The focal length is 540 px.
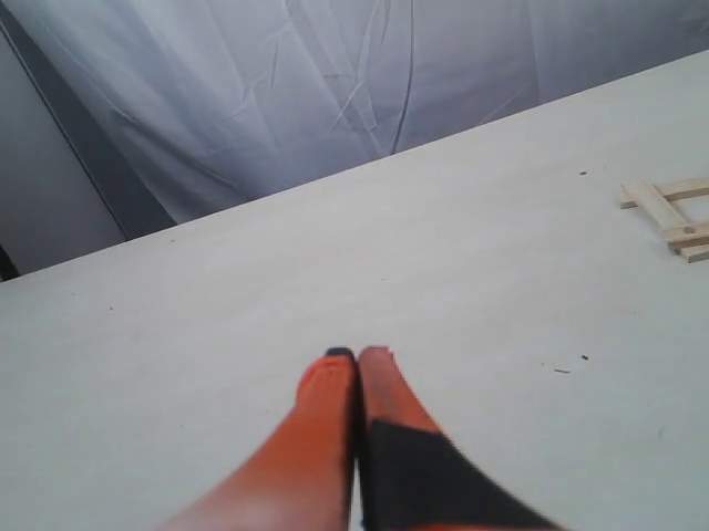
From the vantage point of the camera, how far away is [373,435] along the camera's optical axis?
83mm

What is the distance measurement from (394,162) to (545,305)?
0.332 meters

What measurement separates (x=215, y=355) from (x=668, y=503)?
0.322 meters

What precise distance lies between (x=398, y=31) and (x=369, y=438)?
739 mm

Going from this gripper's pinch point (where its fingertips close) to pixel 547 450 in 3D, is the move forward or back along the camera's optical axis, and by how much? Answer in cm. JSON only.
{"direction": "forward", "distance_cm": 17.7}

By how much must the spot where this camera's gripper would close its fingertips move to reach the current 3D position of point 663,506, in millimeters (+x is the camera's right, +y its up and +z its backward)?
(143, -92, -137)

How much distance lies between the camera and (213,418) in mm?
386

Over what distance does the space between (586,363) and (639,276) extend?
0.093 meters

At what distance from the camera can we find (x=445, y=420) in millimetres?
330

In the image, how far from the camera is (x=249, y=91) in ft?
2.541

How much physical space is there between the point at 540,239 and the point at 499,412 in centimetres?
18.3

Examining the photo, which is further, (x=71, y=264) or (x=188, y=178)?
(x=188, y=178)

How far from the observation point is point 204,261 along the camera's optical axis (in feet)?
1.933

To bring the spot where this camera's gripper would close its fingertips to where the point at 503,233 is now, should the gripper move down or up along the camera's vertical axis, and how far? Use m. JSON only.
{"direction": "up", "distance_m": 0.038}

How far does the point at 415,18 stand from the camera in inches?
29.34

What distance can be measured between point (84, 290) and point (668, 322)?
0.562 meters

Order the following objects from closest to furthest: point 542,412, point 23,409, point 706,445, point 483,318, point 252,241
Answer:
point 706,445
point 542,412
point 483,318
point 23,409
point 252,241

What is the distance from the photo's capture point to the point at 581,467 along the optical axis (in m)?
0.284

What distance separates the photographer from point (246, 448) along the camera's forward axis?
1.165 ft

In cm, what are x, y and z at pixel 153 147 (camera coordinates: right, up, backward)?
(-31.8, 14.9, -87.4)

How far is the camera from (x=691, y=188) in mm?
450

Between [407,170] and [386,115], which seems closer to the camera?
[407,170]

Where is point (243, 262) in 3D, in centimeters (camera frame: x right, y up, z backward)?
(-11.4, -2.2, -56.3)

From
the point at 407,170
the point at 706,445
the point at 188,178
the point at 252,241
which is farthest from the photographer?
the point at 188,178

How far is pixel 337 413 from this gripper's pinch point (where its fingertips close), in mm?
33

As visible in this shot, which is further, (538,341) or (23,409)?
(23,409)

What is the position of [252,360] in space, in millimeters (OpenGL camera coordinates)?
(-79, -93, -428)
